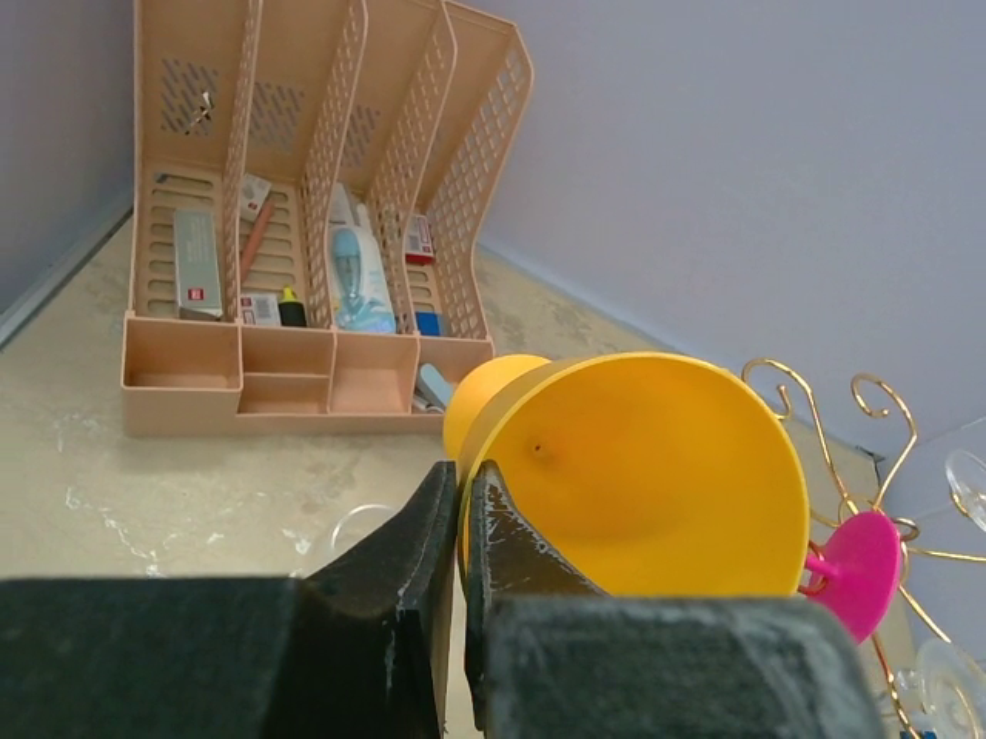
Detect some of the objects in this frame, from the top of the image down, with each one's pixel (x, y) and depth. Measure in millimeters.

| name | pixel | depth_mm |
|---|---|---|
| beige desk organizer | [248, 111] | 486 |
| small red white box | [254, 190] | 659 |
| small red white box | [419, 250] | 731 |
| orange pencil | [250, 251] | 623 |
| gray box | [197, 277] | 531 |
| small red white box | [256, 308] | 585 |
| black yellow marker | [291, 310] | 609 |
| blue eraser | [430, 324] | 666 |
| clear wine glass | [952, 687] | 292 |

